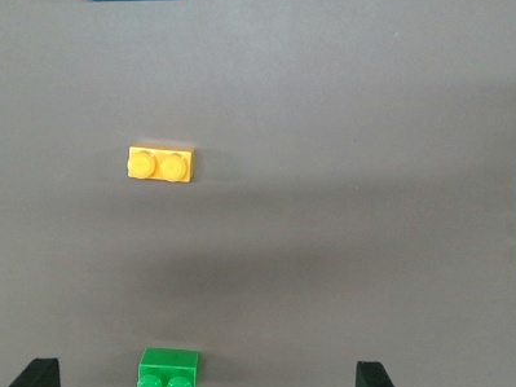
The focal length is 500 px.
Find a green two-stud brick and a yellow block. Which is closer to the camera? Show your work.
Green two-stud brick: pixel (167, 370), depth ≈ 54.7 cm
Yellow block: pixel (150, 163), depth ≈ 49.7 cm
Depths: 49.7 < 54.7
Closer: yellow block
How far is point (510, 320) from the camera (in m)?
0.580
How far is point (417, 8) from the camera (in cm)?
51.6
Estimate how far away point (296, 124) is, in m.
0.538
